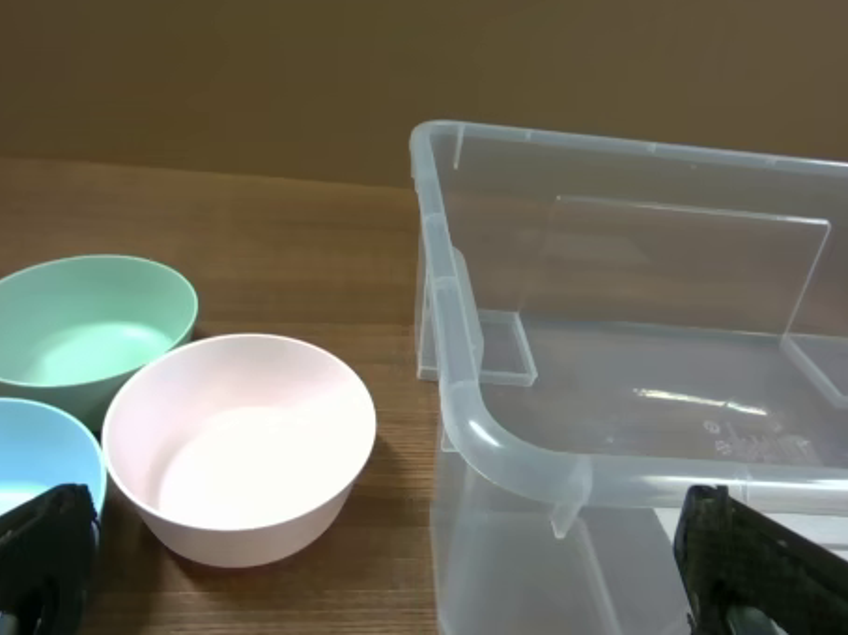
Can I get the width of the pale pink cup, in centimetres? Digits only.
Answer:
11.4
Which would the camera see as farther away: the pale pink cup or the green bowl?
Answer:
green bowl
